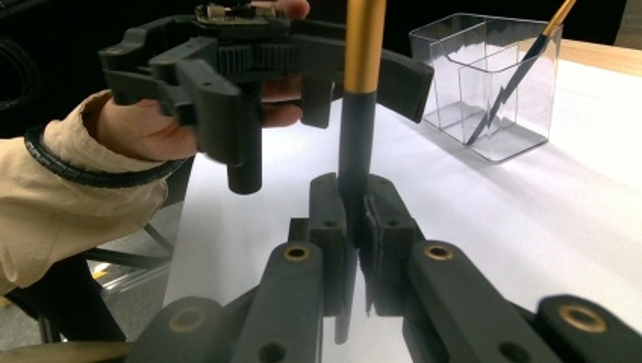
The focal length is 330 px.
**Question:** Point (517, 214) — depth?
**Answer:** The camera is 239 mm from point (517, 214).

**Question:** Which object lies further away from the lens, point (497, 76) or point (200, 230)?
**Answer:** Farther: point (200, 230)

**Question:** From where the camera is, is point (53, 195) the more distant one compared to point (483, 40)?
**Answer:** No

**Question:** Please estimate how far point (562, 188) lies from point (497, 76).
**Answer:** 97 mm or so.

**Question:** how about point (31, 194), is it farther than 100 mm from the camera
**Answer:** Yes

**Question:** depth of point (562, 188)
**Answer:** That's 244 mm.

